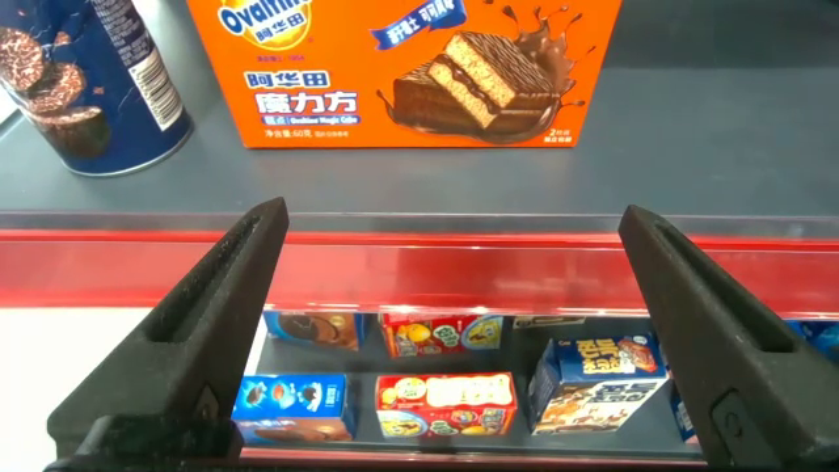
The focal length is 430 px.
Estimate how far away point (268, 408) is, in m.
0.487
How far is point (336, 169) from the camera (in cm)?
21.8
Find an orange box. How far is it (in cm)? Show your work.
Pixel: (386, 72)
Edges: (216, 74), (598, 74)
Span in the image = 598 − 216 = 382 px
True span ≈ 18.2 cm
Distance = focal length × true span / span in the image = 430 × 18.2 / 382 = 20.5 cm
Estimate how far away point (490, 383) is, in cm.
48.8
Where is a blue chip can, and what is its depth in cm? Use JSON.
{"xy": [85, 80], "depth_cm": 18.8}
